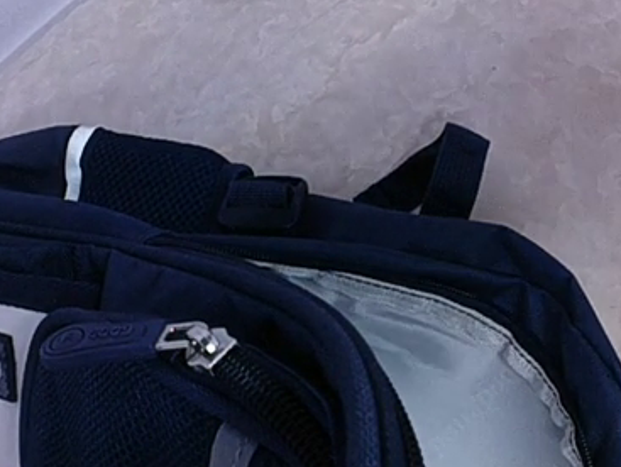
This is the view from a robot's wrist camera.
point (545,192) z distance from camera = 30.9 centimetres
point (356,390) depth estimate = 10.0 centimetres
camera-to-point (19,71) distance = 42.1 centimetres
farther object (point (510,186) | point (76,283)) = point (510,186)
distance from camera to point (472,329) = 22.4 centimetres
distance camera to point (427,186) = 30.6 centimetres
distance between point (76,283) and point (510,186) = 22.5 centimetres
